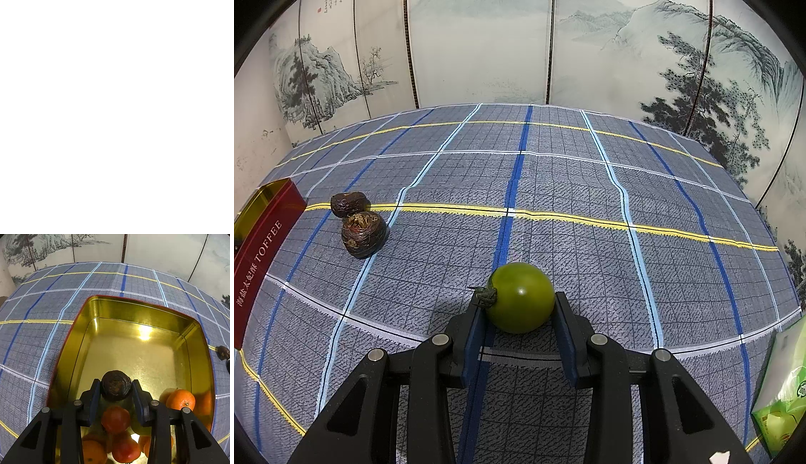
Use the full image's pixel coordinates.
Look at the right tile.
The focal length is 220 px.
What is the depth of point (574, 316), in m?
0.09
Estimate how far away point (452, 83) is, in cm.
60.3
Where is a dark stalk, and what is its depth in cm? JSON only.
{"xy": [488, 296], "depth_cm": 10.0}
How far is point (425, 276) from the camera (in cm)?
13.7
